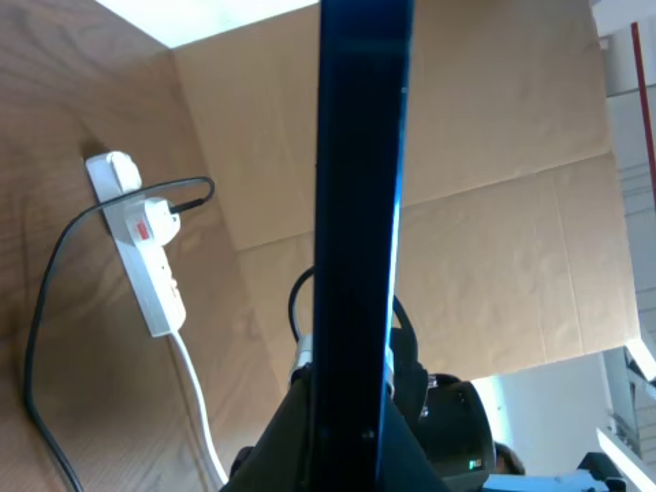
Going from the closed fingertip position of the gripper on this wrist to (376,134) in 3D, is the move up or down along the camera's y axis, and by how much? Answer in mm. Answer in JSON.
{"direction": "up", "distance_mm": 47}

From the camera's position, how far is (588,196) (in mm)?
865

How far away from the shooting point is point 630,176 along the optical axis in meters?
3.09

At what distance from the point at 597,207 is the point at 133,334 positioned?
863 mm

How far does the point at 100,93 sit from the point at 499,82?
67.5cm

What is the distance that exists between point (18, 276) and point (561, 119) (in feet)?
2.90

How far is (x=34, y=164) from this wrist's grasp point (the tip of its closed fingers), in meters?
0.40

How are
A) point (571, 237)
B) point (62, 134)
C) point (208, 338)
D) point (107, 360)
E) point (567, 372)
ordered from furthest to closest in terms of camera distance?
point (567, 372) > point (571, 237) > point (208, 338) > point (62, 134) > point (107, 360)

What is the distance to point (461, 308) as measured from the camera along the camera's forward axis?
93.6 centimetres

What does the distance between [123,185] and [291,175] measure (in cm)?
46.6

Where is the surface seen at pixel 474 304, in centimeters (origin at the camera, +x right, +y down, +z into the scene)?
(31.3, 12.4, 93.4)

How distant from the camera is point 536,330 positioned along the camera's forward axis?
0.94 meters

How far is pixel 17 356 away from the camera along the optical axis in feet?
1.03

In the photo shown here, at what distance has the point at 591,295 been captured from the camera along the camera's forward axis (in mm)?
915

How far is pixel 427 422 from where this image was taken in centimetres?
26.8

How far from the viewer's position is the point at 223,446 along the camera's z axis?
2.047 ft

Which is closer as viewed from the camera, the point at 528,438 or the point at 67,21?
the point at 67,21

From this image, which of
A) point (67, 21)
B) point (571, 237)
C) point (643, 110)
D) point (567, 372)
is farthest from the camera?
point (567, 372)

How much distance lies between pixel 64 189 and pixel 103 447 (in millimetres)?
235

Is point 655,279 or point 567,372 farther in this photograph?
point 567,372

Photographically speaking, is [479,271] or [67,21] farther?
[479,271]

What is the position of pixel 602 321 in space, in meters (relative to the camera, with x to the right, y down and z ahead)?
(0.589, 0.163, 0.926)

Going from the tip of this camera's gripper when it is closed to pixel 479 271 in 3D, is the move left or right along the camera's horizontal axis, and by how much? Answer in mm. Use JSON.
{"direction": "right", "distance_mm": 314}

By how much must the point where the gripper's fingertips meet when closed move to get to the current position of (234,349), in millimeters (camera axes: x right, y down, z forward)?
(-165, 147, 686)

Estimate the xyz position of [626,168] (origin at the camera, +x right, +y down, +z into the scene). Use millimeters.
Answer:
(2138, -553, 3079)

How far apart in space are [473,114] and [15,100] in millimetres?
725

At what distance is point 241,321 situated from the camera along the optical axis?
0.86 m
